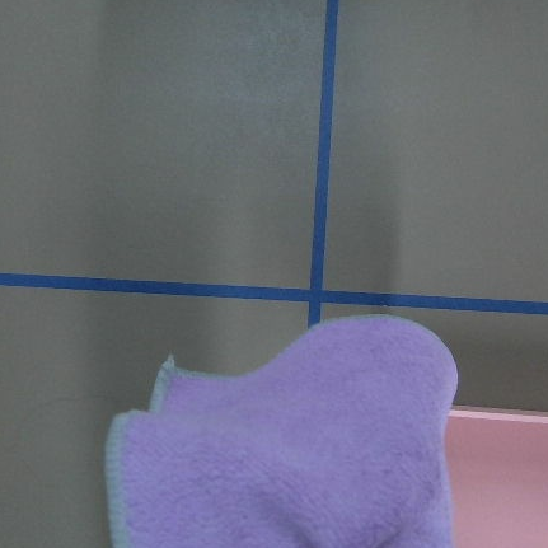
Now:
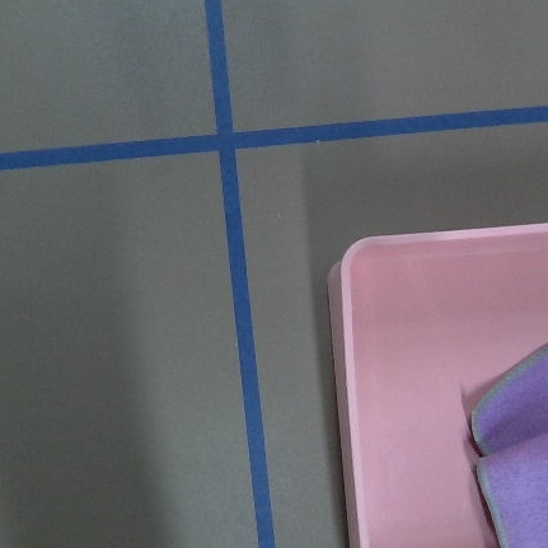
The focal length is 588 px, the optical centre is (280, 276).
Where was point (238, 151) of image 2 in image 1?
[323, 304]
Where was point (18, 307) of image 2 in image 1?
[144, 396]
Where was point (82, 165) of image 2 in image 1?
[208, 298]
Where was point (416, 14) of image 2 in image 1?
[473, 221]
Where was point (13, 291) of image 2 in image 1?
[143, 384]
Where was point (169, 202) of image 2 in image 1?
[267, 335]
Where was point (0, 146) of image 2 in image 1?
[152, 276]
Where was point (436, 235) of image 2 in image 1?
[463, 412]
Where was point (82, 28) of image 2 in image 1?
[224, 199]
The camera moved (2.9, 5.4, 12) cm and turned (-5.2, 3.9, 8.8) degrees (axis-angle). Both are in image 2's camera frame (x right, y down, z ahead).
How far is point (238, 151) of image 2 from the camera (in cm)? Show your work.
Same point in image 1: (323, 304)
Lens distortion: small
Corrected for the turn = (323, 304) rotated by (5.2, -3.9, -8.8) degrees = (283, 247)
Parallax in y = 247 - 151 = 96 px
Pixels from centre = 247 - 276 = -29 px
Depth = (focal length * move down - pixels from centre * move ahead) / parallax = (588 * 5.4 - (-29) * 12) / 96 = (3175.2 - (-348)) / 96 = 3523.2 / 96 = 36.7 cm
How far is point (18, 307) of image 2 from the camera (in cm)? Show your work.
Same point in image 1: (144, 396)
Lens distortion: small
Corrected for the turn = (144, 396) rotated by (5.2, -3.9, -8.8) degrees = (120, 365)
Parallax in x = 120 - 18 = 102 px
Pixels from centre = 120 - 280 = -160 px
Depth = (focal length * move right - pixels from centre * move ahead) / parallax = (588 * 2.9 - (-160) * 12) / 102 = (1705.2 - (-1920)) / 102 = 3625.2 / 102 = 35.5 cm
